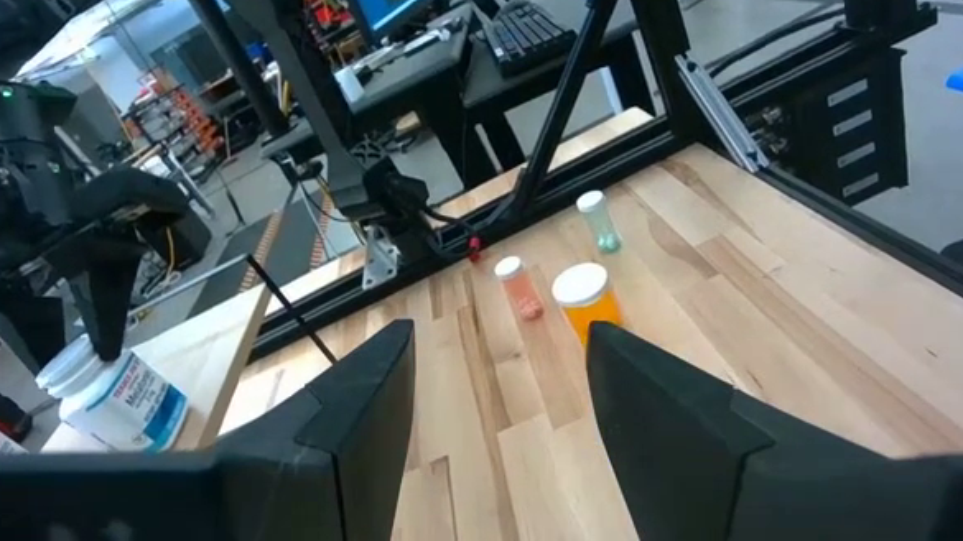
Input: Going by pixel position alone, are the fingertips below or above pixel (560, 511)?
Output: above
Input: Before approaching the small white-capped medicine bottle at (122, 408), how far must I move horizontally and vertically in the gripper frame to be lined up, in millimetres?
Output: 217 mm to the left, 150 mm down
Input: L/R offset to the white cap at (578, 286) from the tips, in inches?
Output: 3.3 in to the right
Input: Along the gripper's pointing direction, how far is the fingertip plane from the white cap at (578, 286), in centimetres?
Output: 28.3 cm
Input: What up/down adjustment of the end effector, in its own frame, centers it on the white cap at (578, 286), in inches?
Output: 4.4 in down
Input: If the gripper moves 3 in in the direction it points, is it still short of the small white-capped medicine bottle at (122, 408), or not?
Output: yes
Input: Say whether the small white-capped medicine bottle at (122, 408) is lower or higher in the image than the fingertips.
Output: lower
